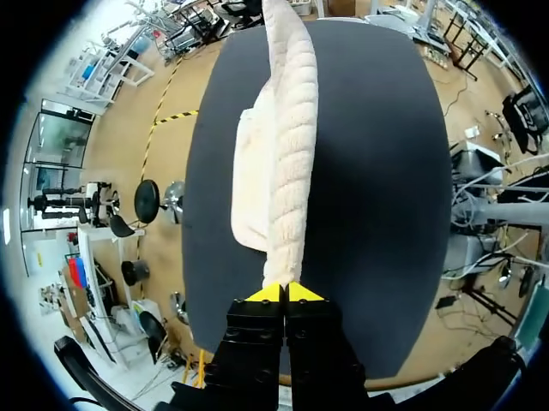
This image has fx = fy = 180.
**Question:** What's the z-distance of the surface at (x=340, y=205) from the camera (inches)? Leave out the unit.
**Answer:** 14.0

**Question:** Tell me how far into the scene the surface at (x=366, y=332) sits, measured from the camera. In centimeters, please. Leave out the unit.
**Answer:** 34.1

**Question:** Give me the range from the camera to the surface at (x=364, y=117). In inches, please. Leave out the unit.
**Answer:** 13.3

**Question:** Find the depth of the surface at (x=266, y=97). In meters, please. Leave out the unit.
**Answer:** 0.379

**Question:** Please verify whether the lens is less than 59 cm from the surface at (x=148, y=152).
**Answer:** Nope.

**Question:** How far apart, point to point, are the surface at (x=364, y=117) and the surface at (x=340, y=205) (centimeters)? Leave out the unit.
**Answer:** 20.9

